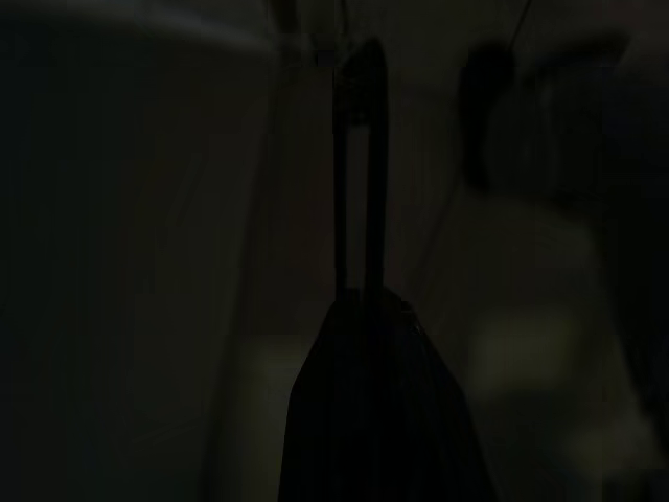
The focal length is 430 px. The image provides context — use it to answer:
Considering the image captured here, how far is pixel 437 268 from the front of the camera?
63.2 cm

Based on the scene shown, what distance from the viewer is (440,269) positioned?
2.084ft

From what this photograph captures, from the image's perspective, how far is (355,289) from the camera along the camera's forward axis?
10.5 cm

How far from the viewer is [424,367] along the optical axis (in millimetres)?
77

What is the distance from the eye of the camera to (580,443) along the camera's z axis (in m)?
0.837

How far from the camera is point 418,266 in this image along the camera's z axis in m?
0.622

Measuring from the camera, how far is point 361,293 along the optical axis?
10.4 centimetres

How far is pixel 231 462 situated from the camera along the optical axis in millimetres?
812

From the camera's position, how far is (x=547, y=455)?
834 mm
